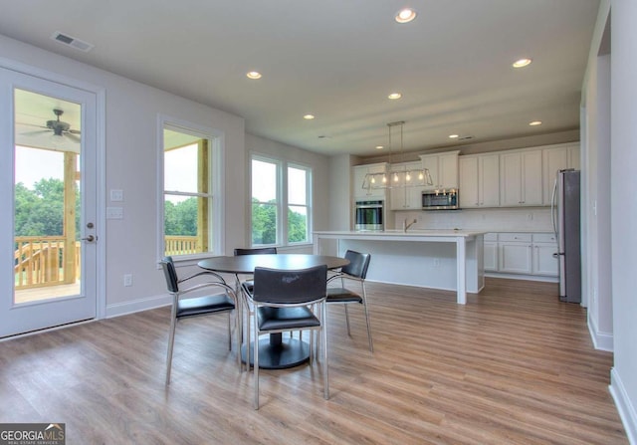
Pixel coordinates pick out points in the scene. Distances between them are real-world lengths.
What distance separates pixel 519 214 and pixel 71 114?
276 inches

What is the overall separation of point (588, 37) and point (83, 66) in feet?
15.6

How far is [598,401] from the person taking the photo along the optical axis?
190cm

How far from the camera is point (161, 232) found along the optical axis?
4082mm

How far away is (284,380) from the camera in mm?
2195

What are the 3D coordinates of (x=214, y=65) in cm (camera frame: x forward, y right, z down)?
(342, -106, -161)

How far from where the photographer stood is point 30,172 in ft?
10.2

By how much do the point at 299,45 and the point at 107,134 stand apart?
7.41 ft

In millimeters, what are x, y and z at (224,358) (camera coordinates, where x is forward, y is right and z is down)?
(2543, -714, 1035)

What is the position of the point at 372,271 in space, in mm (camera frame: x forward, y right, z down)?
(5641, 914, 821)

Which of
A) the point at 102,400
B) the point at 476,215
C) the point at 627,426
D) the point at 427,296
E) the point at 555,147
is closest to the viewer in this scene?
the point at 627,426

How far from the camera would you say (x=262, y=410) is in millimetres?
1844

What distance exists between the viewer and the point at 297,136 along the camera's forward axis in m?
6.27

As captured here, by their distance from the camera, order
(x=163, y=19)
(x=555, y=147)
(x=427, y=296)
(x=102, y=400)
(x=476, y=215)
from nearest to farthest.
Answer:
(x=102, y=400) < (x=163, y=19) < (x=427, y=296) < (x=555, y=147) < (x=476, y=215)

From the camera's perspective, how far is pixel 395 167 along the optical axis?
7609mm

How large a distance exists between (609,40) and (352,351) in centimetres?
292

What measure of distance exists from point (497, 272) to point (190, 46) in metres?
5.90

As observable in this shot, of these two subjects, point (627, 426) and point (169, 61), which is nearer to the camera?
point (627, 426)

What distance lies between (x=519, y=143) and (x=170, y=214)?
6198 millimetres

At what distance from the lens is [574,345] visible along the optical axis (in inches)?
108

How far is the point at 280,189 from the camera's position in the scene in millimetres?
6723
